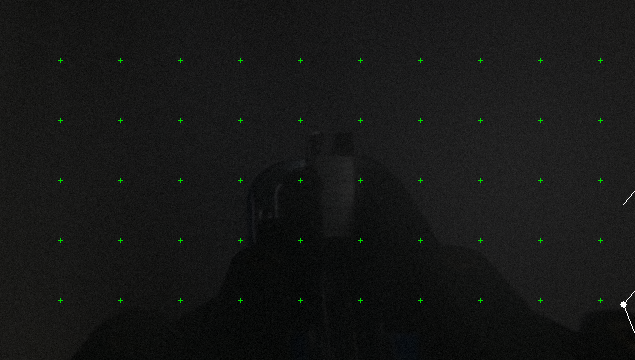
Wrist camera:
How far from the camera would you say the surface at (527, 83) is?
about 18.1 cm

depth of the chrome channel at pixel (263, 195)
about 12.0 cm

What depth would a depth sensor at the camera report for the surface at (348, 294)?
about 9.0 cm

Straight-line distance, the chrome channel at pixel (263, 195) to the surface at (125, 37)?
about 12.3 cm

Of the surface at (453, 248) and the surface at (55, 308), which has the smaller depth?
the surface at (453, 248)

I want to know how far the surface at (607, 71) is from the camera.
about 18.7 cm

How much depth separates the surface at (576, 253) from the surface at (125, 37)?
about 3.4 cm

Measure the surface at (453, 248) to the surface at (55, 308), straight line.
about 13.2 cm

